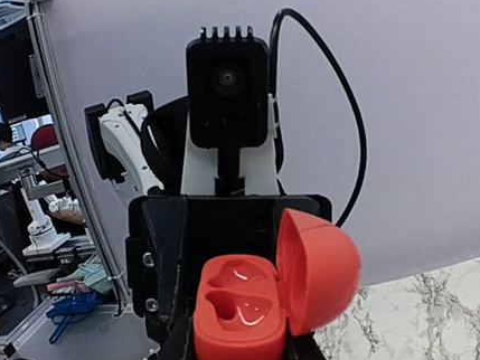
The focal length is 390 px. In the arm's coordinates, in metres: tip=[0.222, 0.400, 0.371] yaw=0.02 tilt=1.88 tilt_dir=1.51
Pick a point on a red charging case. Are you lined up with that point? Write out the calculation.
Red charging case: at (250, 297)
Going straight down, the gripper lands at: (241, 331)
Error right in the picture ≈ 0.006 m
Error up in the picture ≈ -0.009 m, after correcting for the viewing angle (in raw pixels, the point is above the landing spot)
Picture right, in the arm's axes = (cos(yaw), sin(yaw)) = (cos(0.02), sin(0.02)) = (1.000, 0.020)
Picture up, in the arm's axes = (-sin(yaw), cos(yaw)) = (-0.020, 1.000)
Move = error right × picture right + error up × picture up = 0.006 × (1.000, 0.020) + (-0.009) × (-0.020, 1.000) = (0.006, -0.009) m
Target = tip + move = (0.222, 0.400) + (0.006, -0.009) = (0.228, 0.391) m
Length of the move = √(0.006² + (-0.009)²) = 0.011 m
Lined up (within 0.02 m)? 0.011 < 0.02, so yes
